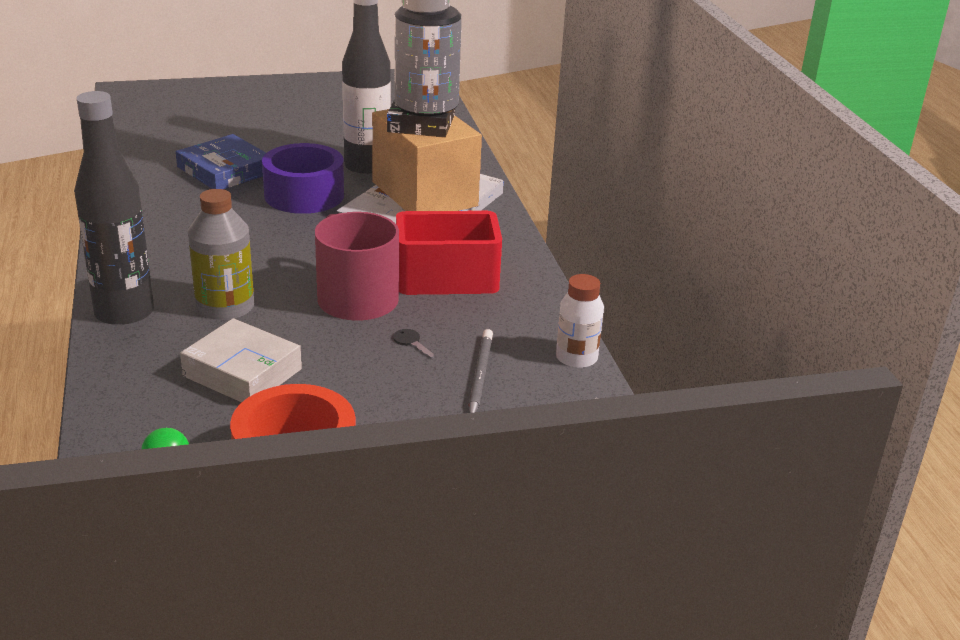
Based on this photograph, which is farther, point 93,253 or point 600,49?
point 600,49

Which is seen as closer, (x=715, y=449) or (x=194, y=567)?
(x=194, y=567)

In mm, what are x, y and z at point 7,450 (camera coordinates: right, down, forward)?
(-951, 263, 2335)

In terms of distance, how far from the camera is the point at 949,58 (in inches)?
177.18

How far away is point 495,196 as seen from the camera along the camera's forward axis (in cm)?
144.1

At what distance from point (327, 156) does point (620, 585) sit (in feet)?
2.773

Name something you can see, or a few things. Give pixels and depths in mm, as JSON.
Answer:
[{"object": "bottle", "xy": [110, 219], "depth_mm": 1107}, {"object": "box", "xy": [240, 360], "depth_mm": 1077}]

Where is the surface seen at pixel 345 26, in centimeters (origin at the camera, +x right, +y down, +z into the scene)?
(-44.2, -96.4, 380.8)

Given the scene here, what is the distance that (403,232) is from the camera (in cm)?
123.1

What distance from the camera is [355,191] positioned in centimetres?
144.5

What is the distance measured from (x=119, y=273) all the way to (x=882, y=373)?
29.42 inches

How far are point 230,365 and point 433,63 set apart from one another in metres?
0.423

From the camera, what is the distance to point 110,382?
108.7 cm

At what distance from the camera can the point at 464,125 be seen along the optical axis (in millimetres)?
1354

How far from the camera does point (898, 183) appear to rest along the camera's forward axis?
99.5 cm

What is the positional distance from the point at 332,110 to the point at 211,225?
0.562m

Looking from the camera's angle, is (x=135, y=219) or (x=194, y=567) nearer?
(x=194, y=567)

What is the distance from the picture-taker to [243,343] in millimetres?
1101
